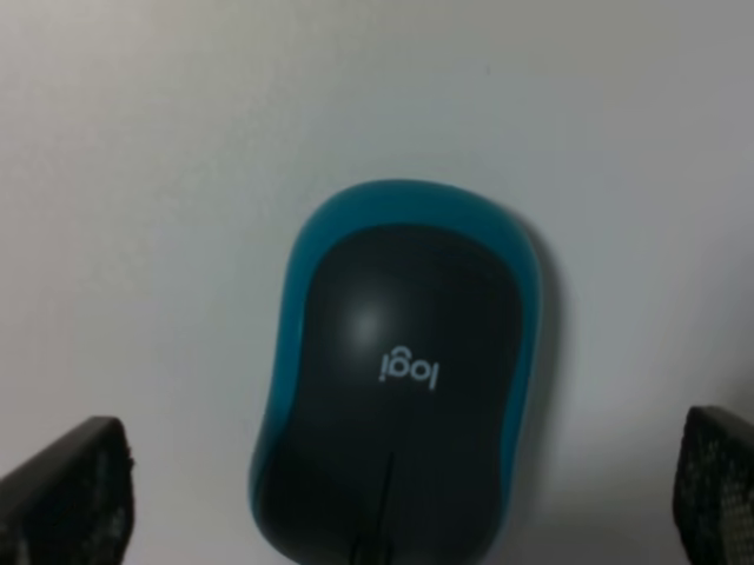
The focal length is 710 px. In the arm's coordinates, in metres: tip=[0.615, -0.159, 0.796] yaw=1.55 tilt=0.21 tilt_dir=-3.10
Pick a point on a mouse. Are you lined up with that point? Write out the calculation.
Mouse: at (383, 462)
Spot straight below the gripper: (399, 434)
Gap right in the image ~ -0.003 m
Gap up in the image ~ -0.006 m
Image right, in the arm's axes = (cos(yaw), sin(yaw)) = (cos(1.55), sin(1.55)) = (0.021, 1.000)
Image up, in the arm's axes = (-sin(yaw), cos(yaw)) = (-1.000, 0.021)
Move = gap right * image right + gap up * image up = -0.003 * (0.021, 1.000) + (-0.006) * (-1.000, 0.021) = (0.006, -0.003) m
New position = tip + move = (0.615, -0.159) + (0.006, -0.003) = (0.621, -0.162) m
Distance to move = sqrt(0.006**2 + (-0.003)**2) = 0.007 m
Lined up (within 0.02 m)? 0.007 < 0.02, so yes
